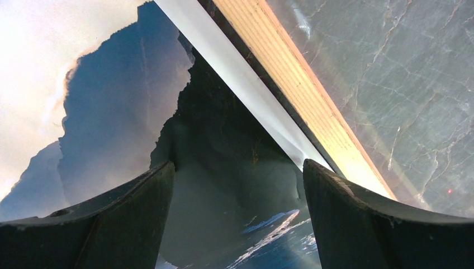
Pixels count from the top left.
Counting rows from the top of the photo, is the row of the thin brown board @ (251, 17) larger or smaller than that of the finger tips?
smaller
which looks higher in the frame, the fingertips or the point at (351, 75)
the point at (351, 75)
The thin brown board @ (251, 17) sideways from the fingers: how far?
7 mm right
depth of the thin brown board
106 mm
